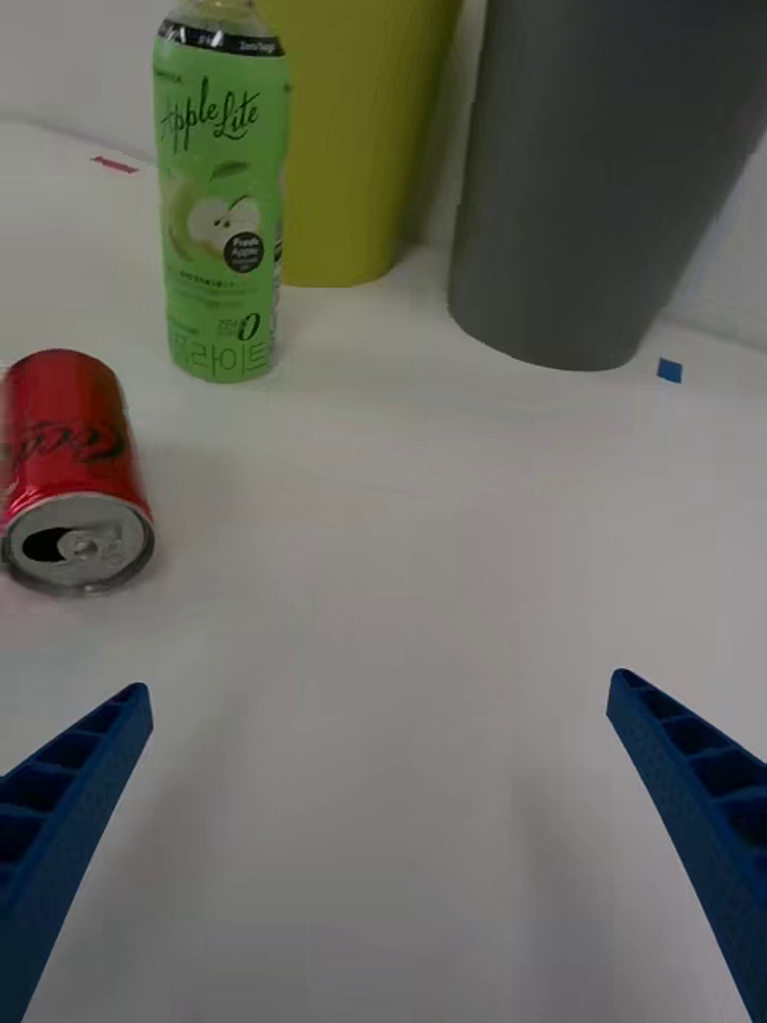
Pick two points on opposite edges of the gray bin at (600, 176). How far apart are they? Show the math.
True size: about 16.8 cm
Opposite edges: (466, 156), (729, 195)
Size in pixels = sqrt((729 - 466)^2 + (195 - 156)^2) = 266 px
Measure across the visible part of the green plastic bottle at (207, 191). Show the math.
True size: about 5.9 cm
Opposite edges: (160, 191), (282, 191)
Size in pixels = 282 - 160 = 122 px
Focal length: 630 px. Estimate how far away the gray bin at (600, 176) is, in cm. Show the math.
Distance from the camera = focal length * true size / size in pixels = 630 * 16.8 / 266 = 39.8 cm
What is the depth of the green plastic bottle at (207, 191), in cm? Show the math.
Distance from the camera = focal length * true size / size in pixels = 630 * 5.9 / 122 = 30.5 cm
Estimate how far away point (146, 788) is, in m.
0.20
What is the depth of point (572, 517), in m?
0.33
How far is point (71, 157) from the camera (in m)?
0.62
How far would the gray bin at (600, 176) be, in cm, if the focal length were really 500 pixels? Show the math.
Distance from the camera = focal length * true size / size in pixels = 500 * 16.8 / 266 = 31.6 cm
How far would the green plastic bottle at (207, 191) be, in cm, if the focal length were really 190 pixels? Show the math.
Distance from the camera = focal length * true size / size in pixels = 190 * 5.9 / 122 = 9.2 cm
